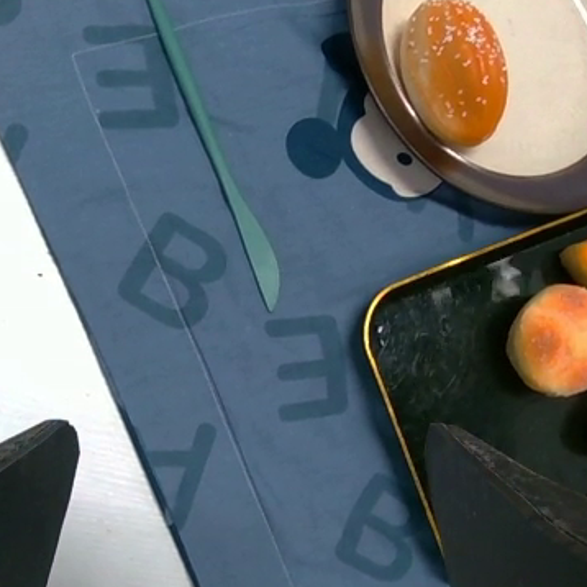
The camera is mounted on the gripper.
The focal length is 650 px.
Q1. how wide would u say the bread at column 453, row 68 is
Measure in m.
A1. 0.054 metres.

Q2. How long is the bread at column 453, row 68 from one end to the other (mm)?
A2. 81 millimetres.

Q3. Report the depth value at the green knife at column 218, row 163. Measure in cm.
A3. 35.3 centimetres.

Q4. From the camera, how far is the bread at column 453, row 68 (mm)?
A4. 345 millimetres.

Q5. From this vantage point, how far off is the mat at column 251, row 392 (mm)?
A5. 352 millimetres.

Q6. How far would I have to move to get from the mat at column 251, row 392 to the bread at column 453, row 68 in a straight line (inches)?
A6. 8.1 inches.

